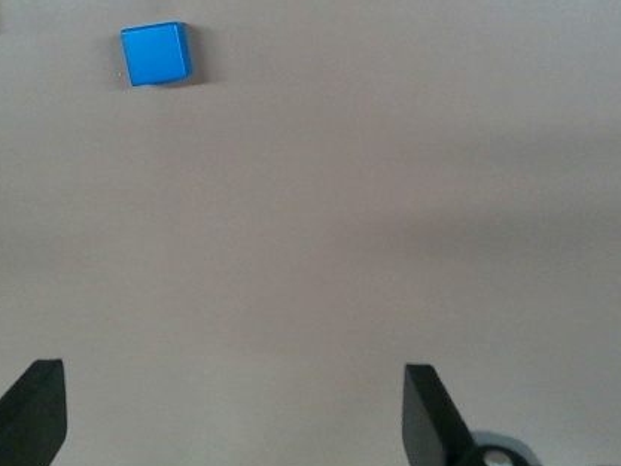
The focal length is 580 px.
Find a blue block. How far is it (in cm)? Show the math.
Position in the image: (154, 49)
Edge pixels: (126, 58), (186, 48)
Span in the image = sqrt((186 - 126)**2 + (58 - 48)**2) = 61 px
Real span ~ 5.3 cm
Depth = focal length * real span / span in the image = 580 * 5.3 / 61 = 50.4 cm
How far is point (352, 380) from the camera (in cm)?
63.8
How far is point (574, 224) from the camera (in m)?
0.595
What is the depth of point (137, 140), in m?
0.570
